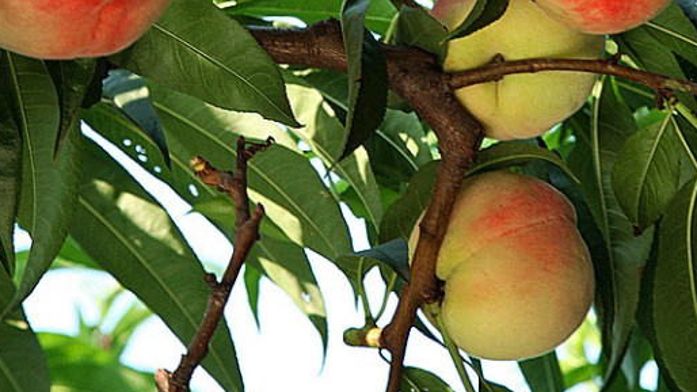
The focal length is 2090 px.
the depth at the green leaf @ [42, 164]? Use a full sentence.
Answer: The estimated depth of the green leaf @ [42, 164] from the camera is 0.744 metres.
